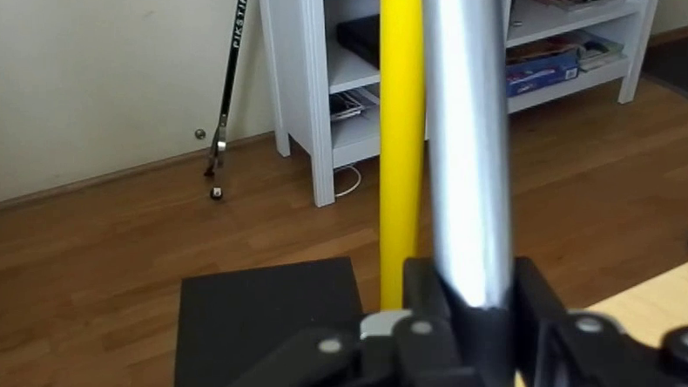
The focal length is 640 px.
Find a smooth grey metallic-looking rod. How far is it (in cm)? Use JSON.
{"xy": [462, 6], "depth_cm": 14.2}
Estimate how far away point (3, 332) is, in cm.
142.5
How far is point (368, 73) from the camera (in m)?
1.625
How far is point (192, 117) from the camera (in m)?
1.868
